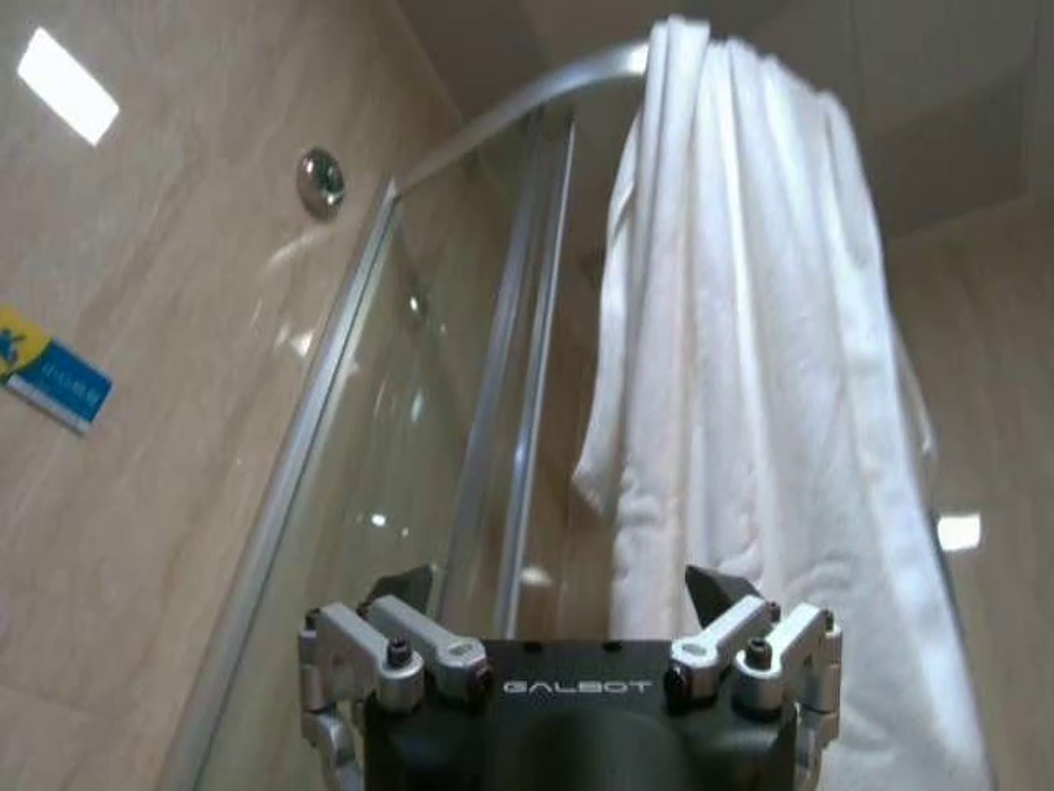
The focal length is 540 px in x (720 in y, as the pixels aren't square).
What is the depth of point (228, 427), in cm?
79.3
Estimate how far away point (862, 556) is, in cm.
43.3
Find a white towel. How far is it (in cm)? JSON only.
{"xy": [745, 452], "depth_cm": 45.8}
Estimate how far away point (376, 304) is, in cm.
103.2
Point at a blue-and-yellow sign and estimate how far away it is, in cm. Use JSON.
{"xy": [41, 369], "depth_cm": 62.5}
